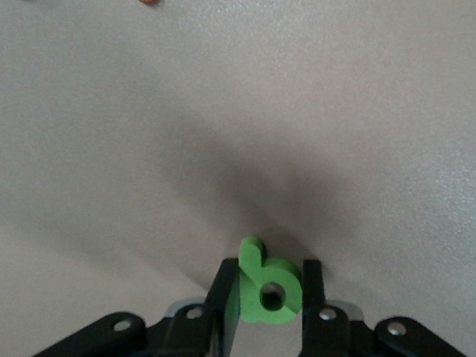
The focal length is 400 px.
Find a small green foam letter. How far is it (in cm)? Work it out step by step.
Pixel: (270, 289)
Endpoints: (241, 281), (300, 279)
Apparent span = √((300 - 241)² + (281 - 279)²) = 59 px
Actual span ≈ 2.2 cm
Depth = focal length · actual span / apparent span = 400 · 2.2 / 59 = 14.9 cm
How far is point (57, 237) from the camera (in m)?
0.155
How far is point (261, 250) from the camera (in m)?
0.150
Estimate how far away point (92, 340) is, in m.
0.103
